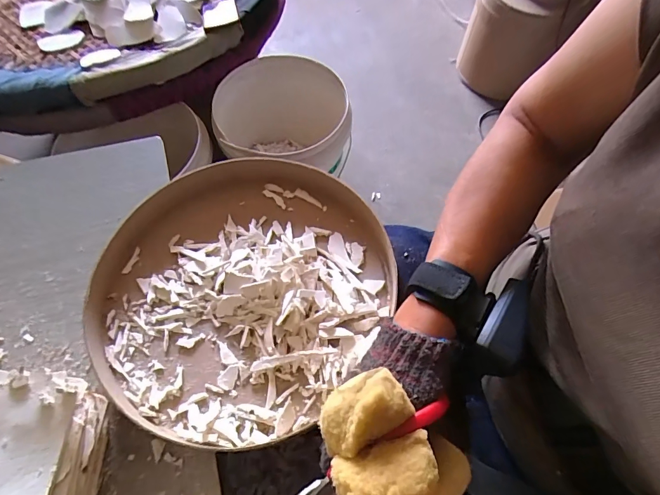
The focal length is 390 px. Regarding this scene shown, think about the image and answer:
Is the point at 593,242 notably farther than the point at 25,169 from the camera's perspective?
No

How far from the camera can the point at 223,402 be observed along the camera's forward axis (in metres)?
0.368

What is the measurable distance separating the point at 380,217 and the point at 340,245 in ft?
2.141

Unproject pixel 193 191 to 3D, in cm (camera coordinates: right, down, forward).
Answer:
(-16.2, -6.6, 46.2)

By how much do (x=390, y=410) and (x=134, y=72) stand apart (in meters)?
0.799

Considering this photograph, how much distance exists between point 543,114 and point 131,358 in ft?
1.399

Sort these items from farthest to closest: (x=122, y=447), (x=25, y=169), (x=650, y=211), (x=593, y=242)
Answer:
(x=25, y=169), (x=122, y=447), (x=593, y=242), (x=650, y=211)

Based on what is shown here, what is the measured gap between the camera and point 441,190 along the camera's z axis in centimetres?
107.6

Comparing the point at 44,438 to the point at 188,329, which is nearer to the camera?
the point at 44,438

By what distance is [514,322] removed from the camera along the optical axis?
10.86 inches

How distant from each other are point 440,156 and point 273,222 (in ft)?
2.647

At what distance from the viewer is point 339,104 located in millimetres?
967

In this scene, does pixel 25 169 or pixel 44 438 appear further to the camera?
pixel 25 169

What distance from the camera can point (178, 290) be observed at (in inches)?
16.54

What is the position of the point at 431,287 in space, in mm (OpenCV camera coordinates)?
(71, 28, 276)

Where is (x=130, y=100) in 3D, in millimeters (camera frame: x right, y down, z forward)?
(-387, -285, 758)

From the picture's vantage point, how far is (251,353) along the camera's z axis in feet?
1.289

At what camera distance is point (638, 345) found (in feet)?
0.622

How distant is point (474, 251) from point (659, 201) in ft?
0.407

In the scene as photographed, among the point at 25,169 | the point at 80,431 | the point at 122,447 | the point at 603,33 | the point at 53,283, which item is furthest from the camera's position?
the point at 25,169

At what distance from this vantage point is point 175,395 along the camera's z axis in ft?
1.221

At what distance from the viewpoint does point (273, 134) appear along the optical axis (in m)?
1.014

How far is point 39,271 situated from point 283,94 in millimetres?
655
